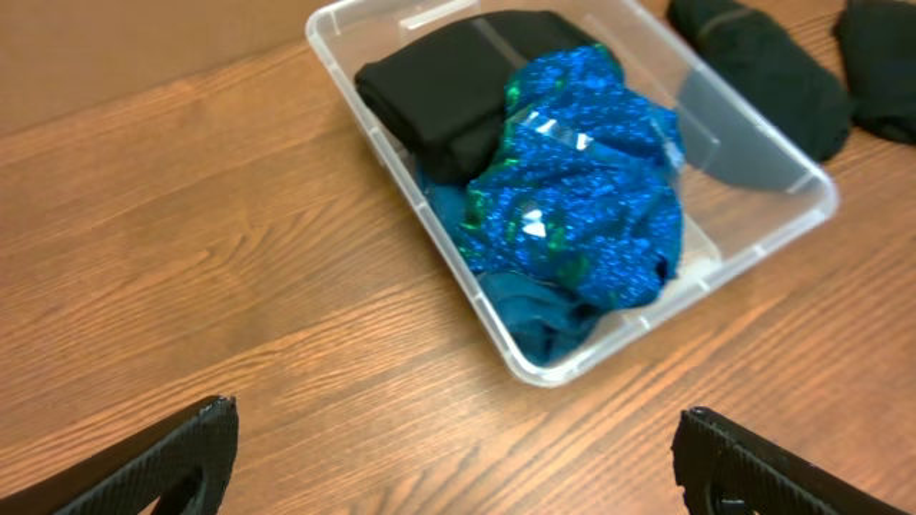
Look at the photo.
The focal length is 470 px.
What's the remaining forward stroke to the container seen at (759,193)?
around 30 cm
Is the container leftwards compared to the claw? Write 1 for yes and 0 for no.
0
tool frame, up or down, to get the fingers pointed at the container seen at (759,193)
down
